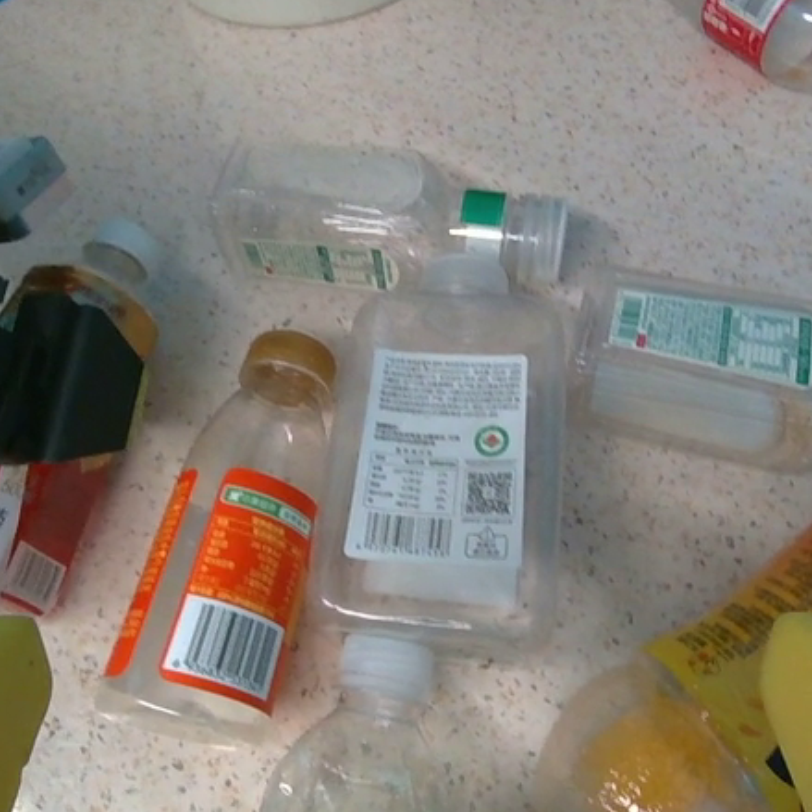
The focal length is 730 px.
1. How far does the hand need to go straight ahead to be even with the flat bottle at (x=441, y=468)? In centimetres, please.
around 15.1 cm
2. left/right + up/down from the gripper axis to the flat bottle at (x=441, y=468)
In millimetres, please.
16 mm to the right / 70 mm down
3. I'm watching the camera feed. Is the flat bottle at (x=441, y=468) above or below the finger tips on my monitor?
above
